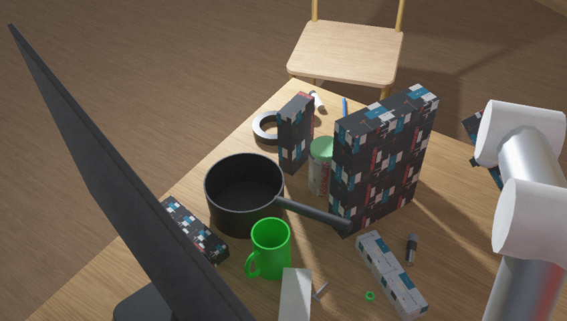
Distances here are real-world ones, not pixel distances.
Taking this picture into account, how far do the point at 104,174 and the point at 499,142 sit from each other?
551 millimetres

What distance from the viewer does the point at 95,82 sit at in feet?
8.668

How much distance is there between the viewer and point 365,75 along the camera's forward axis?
185.2 centimetres

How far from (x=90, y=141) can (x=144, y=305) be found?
438 millimetres

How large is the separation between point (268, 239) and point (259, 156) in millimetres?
196

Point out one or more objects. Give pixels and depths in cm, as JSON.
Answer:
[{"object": "jar", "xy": [320, 165], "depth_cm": 99.5}, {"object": "box", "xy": [198, 232], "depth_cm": 96.2}, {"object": "mug", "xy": [269, 257], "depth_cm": 86.9}]

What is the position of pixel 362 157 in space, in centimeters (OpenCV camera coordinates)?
(14.0, -0.5, 83.1)

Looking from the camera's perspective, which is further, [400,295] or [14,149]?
[14,149]

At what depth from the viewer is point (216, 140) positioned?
2.284 metres

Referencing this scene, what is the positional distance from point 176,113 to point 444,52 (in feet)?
5.219

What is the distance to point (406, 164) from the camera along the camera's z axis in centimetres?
93.6

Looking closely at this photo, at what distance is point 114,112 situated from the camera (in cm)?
245.6

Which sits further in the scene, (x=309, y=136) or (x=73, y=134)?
(x=309, y=136)

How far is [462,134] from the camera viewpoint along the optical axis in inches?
89.45

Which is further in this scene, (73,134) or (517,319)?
(73,134)

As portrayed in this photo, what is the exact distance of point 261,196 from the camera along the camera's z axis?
107.4cm

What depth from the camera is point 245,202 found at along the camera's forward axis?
106.2cm

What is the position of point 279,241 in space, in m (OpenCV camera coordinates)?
(-0.009, 0.164, 0.948)
